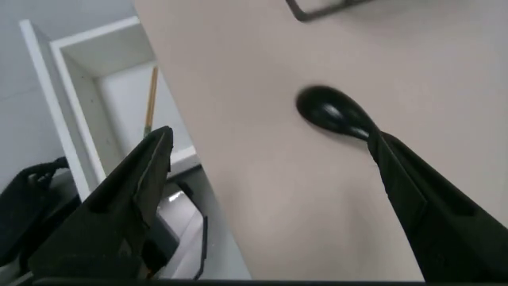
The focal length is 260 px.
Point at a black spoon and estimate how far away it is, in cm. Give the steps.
Position in the image: (327, 107)
Opposite edges: (297, 96), (374, 126)
Span in the image = sqrt((374 - 297)^2 + (126 - 96)^2) = 83 px
True span ≈ 7.6 cm
Distance from the camera = focal length * true span / span in the image = 260 * 7.6 / 83 = 23.8 cm
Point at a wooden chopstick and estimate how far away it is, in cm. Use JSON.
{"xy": [148, 120], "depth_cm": 64.5}
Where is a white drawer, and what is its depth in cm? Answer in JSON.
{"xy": [94, 64], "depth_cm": 60.7}
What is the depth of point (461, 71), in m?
0.316
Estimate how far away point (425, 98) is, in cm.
29.5
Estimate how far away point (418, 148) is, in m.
0.279
